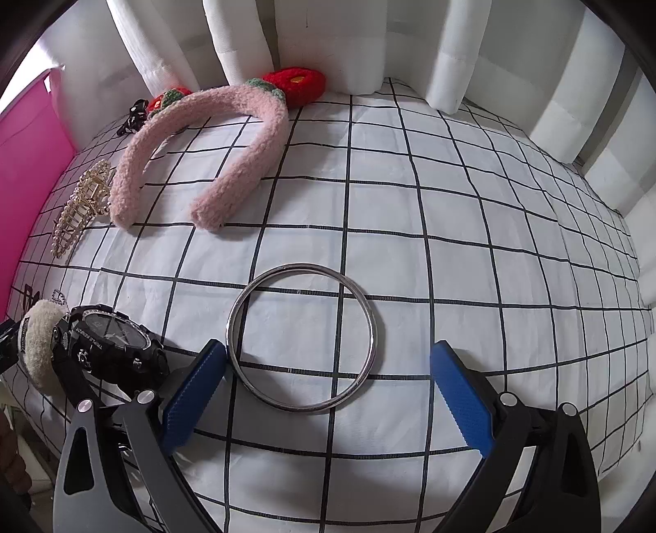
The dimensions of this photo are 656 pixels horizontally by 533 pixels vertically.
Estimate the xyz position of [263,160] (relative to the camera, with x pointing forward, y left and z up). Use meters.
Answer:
(0.139, 0.041, 0.073)

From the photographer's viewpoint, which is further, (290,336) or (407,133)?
(407,133)

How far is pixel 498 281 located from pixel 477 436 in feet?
0.320

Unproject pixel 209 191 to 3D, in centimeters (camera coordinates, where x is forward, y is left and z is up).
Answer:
(12.4, 6.7, 4.9)

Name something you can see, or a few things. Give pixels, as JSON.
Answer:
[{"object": "large silver bangle", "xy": [302, 336]}, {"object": "cream pom-pom keychain", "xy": [37, 345]}, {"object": "black watch", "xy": [111, 340]}]

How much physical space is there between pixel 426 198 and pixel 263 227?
10.3cm

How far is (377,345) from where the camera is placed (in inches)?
4.45

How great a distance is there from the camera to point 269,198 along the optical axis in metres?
0.148

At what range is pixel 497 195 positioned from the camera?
15.4 cm

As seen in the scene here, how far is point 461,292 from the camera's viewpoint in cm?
12.4

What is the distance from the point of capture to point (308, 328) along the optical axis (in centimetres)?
11.6

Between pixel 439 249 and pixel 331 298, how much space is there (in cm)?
6.9

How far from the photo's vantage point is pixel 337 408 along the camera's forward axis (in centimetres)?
10.1

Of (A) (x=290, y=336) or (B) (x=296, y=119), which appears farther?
(B) (x=296, y=119)

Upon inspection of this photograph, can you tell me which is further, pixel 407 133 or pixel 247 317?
pixel 407 133

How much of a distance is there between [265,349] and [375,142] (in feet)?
0.542

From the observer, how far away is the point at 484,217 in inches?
5.69

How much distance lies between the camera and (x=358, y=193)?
0.149m
